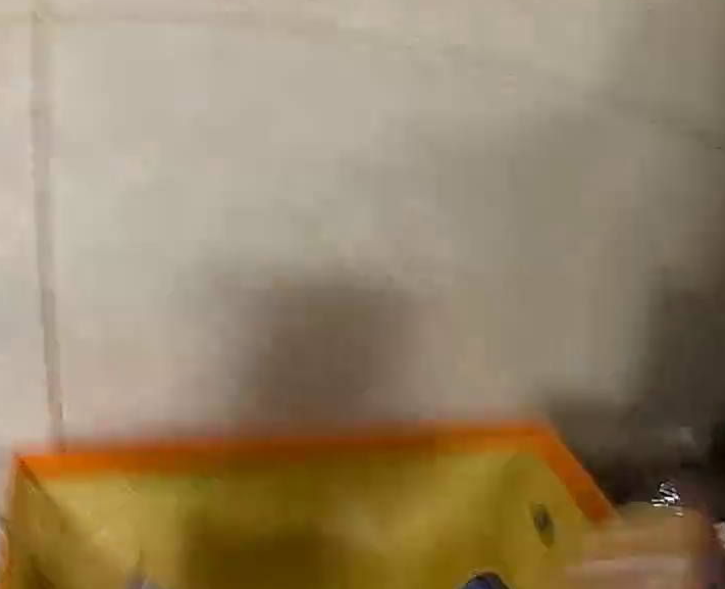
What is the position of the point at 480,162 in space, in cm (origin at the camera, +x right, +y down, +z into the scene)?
(6.7, -7.2, 33.7)

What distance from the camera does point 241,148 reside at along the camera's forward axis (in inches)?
11.51

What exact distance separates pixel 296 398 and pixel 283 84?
0.585 feet

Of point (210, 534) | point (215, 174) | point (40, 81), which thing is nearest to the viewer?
point (40, 81)

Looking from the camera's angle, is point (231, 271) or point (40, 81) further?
point (231, 271)

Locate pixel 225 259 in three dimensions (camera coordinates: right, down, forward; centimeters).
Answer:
(-6.8, -1.8, 31.3)

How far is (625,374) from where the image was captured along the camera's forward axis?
448 millimetres

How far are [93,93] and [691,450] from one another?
1.839ft

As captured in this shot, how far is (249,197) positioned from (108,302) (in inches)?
3.51

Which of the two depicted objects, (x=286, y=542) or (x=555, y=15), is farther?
(x=286, y=542)

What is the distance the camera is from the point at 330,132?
0.304 metres

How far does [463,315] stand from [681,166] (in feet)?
0.631

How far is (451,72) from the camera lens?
31.1 centimetres

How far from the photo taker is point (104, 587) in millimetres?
326

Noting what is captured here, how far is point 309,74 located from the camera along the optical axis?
0.948 feet

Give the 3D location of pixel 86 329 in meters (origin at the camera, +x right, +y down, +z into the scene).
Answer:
(-0.142, 0.016, 0.302)

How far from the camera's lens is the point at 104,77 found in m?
0.257

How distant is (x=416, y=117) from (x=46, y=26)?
0.182 meters

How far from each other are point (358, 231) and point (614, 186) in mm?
173

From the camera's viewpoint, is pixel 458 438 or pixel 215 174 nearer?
pixel 215 174

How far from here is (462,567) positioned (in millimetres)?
411

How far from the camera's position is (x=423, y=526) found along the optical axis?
16.06 inches

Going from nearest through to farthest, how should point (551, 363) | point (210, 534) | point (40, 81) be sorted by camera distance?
point (40, 81)
point (210, 534)
point (551, 363)
